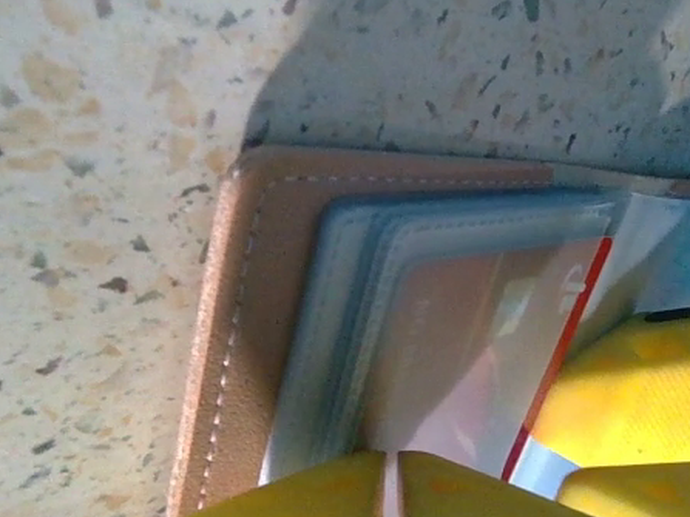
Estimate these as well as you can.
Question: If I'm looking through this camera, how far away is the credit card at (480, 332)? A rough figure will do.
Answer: Roughly 10cm from the viewpoint.

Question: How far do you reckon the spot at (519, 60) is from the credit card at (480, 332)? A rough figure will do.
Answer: The distance is about 4cm.

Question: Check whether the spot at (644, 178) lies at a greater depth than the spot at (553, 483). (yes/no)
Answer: No.

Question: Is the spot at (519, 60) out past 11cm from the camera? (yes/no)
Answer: No.

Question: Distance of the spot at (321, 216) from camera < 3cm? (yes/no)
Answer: No.

